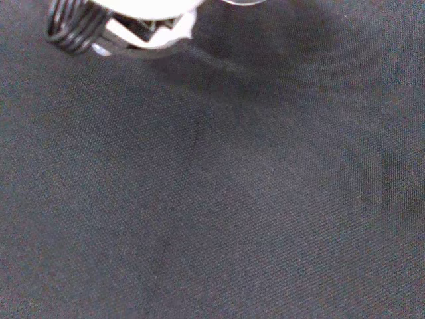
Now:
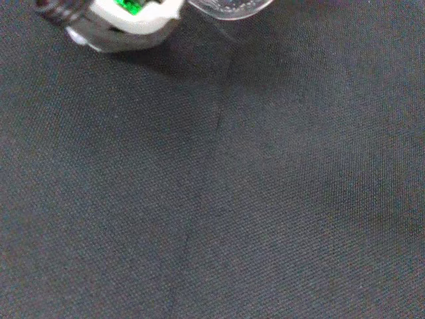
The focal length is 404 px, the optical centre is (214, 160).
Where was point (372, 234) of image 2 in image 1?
[341, 244]
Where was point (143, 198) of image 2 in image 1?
[123, 215]
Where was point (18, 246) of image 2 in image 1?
[11, 261]
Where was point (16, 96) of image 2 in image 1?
[10, 126]
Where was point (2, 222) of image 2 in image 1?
out of view
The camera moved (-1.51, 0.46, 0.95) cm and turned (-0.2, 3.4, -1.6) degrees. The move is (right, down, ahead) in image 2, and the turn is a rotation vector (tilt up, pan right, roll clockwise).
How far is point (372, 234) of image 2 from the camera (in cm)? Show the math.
Same point in image 1: (341, 244)
Lens distortion: small
With the camera's turn undone = (341, 244) rotated by (0.2, -3.4, 1.6) degrees = (313, 244)
Parallax in x = 313 - 372 = -59 px
Pixels from centre = 313 - 214 = 99 px
Depth = (focal length * move right - pixels from centre * move ahead) / parallax = (404 * (-1.51) - 99 * 0.95) / (-59) = (-610.04 - 94.05) / (-59) = -704.09 / (-59) = 11.9 cm
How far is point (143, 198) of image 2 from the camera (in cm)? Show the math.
Same point in image 1: (123, 215)
Lens distortion: small
With the camera's turn undone = (123, 215) rotated by (0.2, -3.4, 1.6) degrees = (96, 211)
Parallax in x = 96 - 143 = -47 px
Pixels from centre = 96 - 214 = -118 px
Depth = (focal length * move right - pixels from centre * move ahead) / parallax = (404 * (-1.51) - (-118) * 0.95) / (-47) = (-610.04 - (-112.1)) / (-47) = -497.94 / (-47) = 10.6 cm
